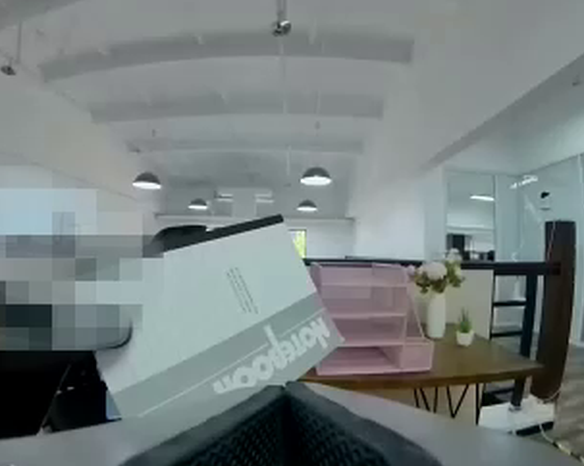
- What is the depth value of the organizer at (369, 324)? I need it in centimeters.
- About 75.0 cm
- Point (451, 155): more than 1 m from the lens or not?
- Yep
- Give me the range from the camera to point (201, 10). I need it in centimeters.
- About 271.0 cm
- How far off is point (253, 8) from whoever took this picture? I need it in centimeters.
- About 273.5 cm
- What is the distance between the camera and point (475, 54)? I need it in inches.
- About 80.5 in
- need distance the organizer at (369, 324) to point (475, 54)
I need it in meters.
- About 2.589 m
